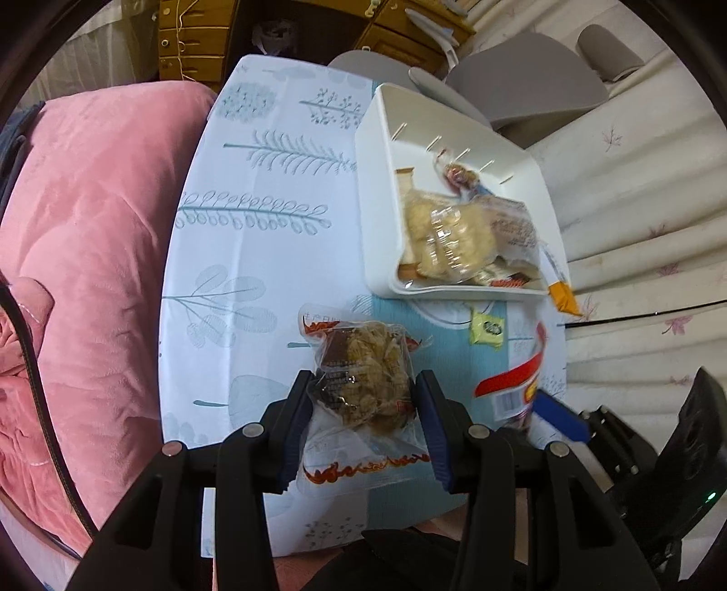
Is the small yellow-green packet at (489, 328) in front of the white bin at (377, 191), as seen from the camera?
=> No.
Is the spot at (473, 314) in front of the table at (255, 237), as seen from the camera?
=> No.
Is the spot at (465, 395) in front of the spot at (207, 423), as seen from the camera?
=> No.
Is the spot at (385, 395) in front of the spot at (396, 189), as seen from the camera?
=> Yes.
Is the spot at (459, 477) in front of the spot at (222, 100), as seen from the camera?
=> Yes.
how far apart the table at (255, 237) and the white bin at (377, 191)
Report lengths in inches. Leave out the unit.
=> 5.0
